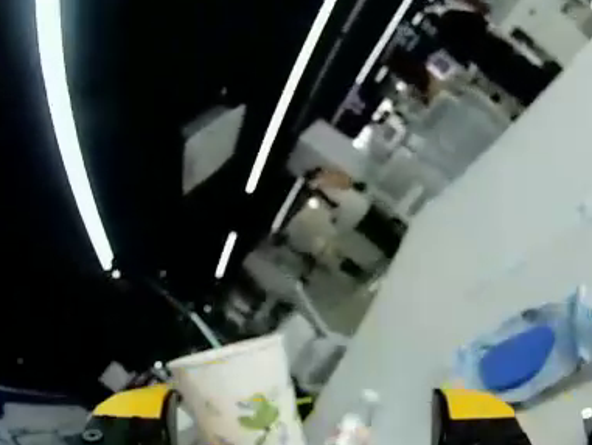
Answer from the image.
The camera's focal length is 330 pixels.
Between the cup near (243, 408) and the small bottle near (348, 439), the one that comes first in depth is the cup.
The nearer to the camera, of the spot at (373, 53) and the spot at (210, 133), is the spot at (210, 133).
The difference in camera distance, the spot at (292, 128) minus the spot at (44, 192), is 9.4 feet.
